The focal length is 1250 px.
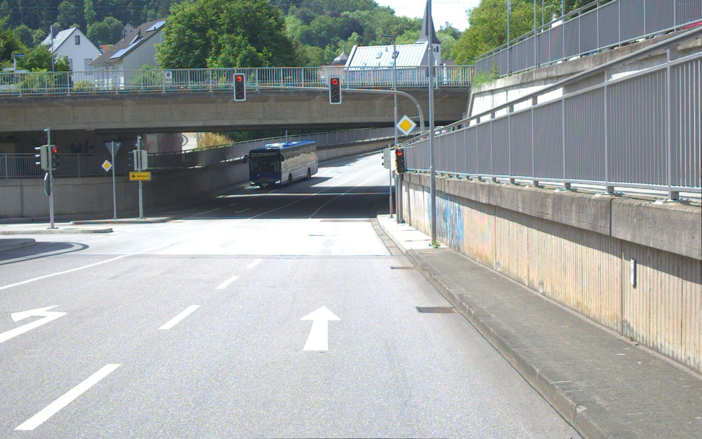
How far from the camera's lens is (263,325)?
14463 mm

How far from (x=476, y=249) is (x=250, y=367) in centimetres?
1638

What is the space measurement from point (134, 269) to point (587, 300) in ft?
40.8

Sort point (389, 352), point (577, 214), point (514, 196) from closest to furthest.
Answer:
1. point (389, 352)
2. point (577, 214)
3. point (514, 196)

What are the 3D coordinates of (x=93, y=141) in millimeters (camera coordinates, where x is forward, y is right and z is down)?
(76076, -15509, -4426)

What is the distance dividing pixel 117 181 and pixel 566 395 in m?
62.9

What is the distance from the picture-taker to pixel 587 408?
808cm

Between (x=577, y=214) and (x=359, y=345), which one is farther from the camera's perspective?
(x=577, y=214)

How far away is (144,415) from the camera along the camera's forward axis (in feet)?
28.1

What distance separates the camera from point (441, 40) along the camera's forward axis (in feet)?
104

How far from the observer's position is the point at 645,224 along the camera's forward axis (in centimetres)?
1054

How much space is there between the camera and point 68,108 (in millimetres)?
65968

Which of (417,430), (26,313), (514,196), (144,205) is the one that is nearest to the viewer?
(417,430)

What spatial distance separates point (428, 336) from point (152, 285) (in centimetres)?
790

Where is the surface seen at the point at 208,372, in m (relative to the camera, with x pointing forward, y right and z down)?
(10.59, -1.18, 1.33)

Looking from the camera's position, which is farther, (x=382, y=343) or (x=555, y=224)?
(x=555, y=224)

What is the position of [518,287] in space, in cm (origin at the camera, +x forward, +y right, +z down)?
(1776, 241, 102)

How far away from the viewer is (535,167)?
18307 millimetres

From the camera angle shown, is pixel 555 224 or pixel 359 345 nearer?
pixel 359 345

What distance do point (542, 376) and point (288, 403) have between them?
212 cm

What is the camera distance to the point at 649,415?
303 inches

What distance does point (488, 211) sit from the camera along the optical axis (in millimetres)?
24218

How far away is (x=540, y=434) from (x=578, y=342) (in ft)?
12.2
